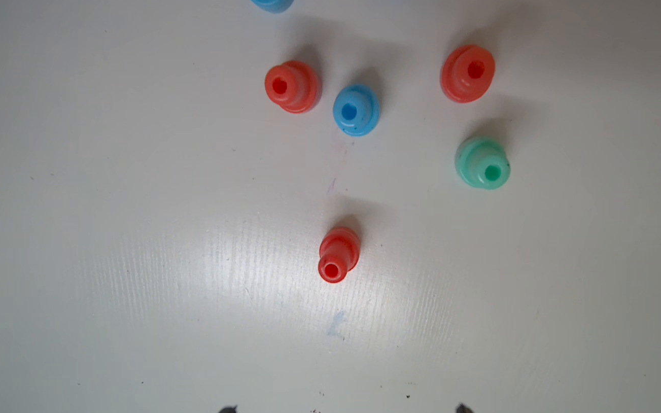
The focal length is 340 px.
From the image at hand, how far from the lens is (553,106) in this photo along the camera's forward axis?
0.190m

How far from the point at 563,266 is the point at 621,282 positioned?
37 mm

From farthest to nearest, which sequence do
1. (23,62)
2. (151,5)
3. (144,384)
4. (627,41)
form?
1. (144,384)
2. (23,62)
3. (151,5)
4. (627,41)

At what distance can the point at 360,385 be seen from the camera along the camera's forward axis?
0.840ft

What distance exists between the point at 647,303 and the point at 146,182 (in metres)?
0.339

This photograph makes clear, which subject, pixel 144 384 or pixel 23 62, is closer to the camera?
pixel 23 62

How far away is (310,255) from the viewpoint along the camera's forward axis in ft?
0.773

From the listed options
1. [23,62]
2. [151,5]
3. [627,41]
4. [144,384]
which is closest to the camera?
[627,41]

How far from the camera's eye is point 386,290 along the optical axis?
23.3cm

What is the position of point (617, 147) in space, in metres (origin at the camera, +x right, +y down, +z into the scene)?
(0.163, -0.030, 0.189)

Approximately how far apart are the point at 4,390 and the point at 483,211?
439 millimetres

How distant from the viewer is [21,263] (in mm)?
274

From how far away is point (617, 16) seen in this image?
17.6 cm

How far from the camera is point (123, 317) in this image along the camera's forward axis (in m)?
0.274

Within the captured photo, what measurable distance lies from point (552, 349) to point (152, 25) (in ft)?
1.056

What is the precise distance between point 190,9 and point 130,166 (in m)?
0.102

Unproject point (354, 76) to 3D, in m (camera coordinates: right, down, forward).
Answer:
(0.015, -0.069, 0.203)

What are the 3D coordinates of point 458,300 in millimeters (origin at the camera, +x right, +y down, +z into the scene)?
(89, 60, 226)

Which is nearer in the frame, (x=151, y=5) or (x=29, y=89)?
(x=151, y=5)

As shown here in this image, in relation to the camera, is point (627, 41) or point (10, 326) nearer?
point (627, 41)

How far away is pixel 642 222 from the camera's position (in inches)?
7.72

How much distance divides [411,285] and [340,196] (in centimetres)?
7.6

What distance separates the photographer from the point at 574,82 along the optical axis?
0.186m
